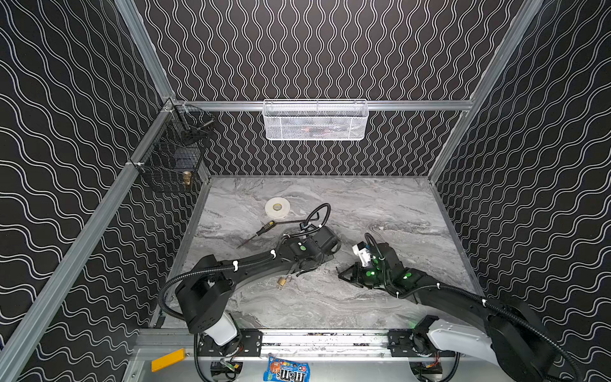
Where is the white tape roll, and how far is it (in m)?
(277, 208), 1.086 m
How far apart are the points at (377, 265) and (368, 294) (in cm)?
23.4
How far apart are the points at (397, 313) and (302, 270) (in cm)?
44.1
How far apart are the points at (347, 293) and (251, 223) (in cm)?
49.3
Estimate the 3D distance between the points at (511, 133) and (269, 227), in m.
0.92
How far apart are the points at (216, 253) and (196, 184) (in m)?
0.41
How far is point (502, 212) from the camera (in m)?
0.80
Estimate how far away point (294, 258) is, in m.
0.57
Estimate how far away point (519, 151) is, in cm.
74.0
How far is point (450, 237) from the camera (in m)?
1.00
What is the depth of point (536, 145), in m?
0.68
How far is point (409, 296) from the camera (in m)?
0.61
